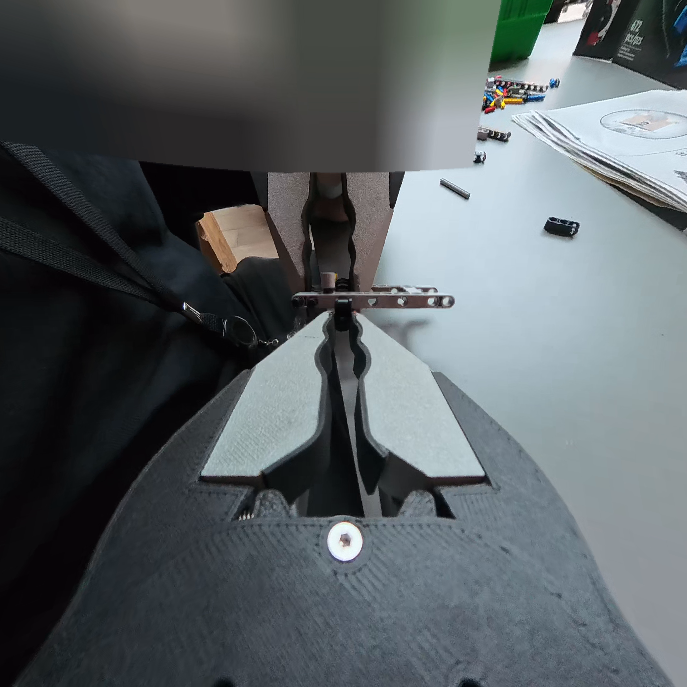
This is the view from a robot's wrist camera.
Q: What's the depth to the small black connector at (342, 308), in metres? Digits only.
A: 0.145
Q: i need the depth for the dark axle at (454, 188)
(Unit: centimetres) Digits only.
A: 28.0
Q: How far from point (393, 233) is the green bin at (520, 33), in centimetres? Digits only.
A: 52.2
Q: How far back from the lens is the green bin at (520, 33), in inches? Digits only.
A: 18.5
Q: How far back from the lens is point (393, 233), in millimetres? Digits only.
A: 255
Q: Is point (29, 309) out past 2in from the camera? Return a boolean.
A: True
